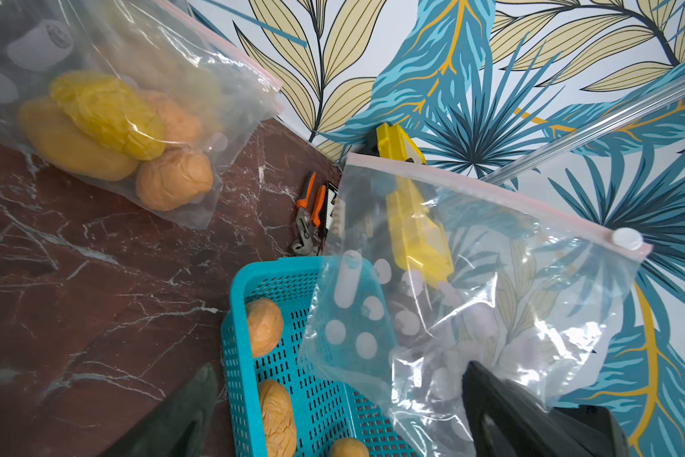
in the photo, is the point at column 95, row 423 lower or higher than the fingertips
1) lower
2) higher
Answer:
1
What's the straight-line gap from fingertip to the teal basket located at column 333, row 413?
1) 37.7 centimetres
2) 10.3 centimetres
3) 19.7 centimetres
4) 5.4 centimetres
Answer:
1
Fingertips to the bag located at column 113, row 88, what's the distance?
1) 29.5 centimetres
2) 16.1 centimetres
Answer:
1
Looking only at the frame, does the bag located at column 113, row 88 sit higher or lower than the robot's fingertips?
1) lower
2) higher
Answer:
2
